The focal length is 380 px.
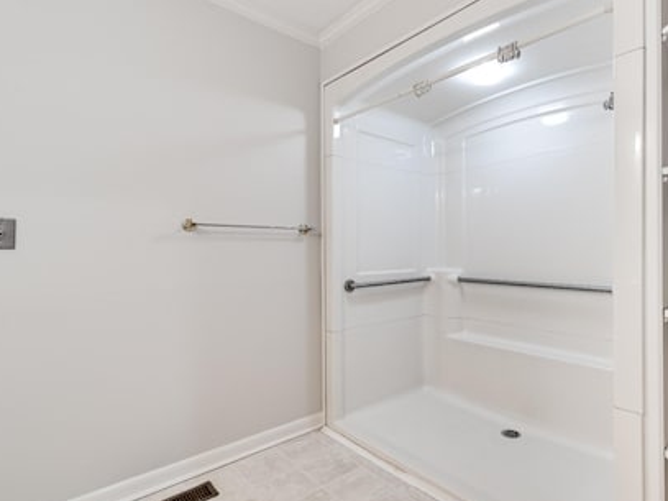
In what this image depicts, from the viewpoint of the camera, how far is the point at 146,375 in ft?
6.57

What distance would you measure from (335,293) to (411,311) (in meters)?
0.83

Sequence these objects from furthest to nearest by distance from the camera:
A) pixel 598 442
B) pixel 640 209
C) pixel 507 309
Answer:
pixel 507 309 > pixel 598 442 > pixel 640 209

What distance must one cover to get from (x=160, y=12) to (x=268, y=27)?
547mm

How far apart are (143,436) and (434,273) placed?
208cm

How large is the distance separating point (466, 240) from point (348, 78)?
1.42 metres

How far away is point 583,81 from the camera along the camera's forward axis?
80.1 inches

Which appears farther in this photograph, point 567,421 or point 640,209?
point 567,421

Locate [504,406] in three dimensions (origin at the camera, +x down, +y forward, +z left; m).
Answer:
(1.05, 2.42, -1.17)

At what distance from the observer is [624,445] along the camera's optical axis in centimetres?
101

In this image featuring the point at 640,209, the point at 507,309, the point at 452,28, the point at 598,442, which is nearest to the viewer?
the point at 640,209

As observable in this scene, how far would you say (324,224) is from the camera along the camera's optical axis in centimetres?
248

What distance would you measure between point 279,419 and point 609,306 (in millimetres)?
2041

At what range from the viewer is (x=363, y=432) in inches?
90.9

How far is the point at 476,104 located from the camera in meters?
2.66

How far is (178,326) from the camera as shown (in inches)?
81.7

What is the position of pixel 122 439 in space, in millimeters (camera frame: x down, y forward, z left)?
(841, 1954, 896)

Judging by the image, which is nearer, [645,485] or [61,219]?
[645,485]

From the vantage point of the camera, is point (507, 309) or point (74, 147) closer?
point (74, 147)

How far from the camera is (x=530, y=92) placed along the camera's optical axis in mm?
2324

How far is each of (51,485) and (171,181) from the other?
4.41 ft

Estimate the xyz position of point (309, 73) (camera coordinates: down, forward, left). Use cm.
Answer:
(-111, 246, 11)

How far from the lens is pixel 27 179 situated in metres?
1.77
